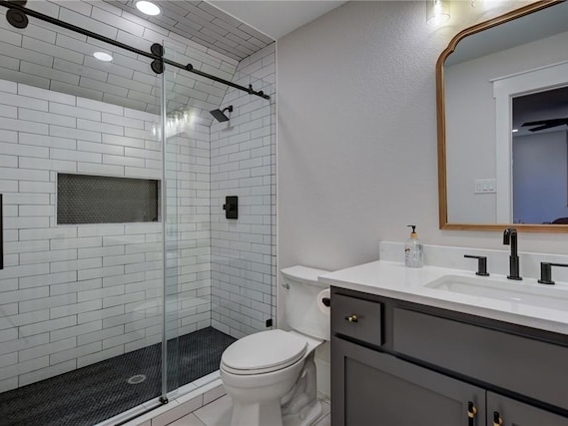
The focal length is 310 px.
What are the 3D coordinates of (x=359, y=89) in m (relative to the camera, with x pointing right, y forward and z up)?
(0.46, 1.84, 0.75)

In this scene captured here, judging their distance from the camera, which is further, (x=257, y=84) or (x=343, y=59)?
(x=257, y=84)

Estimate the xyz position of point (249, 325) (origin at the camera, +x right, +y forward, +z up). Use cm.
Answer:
(-28, 249, -92)

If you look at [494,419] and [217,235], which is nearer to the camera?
[494,419]

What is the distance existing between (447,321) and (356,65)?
153 cm

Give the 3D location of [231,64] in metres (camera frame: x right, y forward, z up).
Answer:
(-0.46, 2.67, 1.30)

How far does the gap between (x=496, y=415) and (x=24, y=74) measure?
2.84m

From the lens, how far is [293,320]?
6.23 ft

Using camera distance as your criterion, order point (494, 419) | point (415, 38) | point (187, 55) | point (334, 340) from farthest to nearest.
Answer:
point (187, 55) > point (415, 38) > point (334, 340) > point (494, 419)

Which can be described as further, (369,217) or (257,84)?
(257,84)

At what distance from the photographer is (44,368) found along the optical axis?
2.00 m

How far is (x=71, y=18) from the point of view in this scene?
1.81 m

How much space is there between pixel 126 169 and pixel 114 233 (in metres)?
0.51

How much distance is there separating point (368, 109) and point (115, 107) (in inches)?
73.3

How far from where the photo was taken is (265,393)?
1.44 metres

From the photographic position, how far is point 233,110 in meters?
2.52

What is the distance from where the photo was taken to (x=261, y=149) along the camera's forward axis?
96.1 inches

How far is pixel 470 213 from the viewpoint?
1.44 metres

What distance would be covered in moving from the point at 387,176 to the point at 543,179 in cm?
68

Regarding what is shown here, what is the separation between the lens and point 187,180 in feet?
7.70

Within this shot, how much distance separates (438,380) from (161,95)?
2.23m

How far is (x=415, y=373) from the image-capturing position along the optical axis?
40.4 inches

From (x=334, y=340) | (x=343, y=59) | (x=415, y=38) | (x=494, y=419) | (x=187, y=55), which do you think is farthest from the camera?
(x=187, y=55)
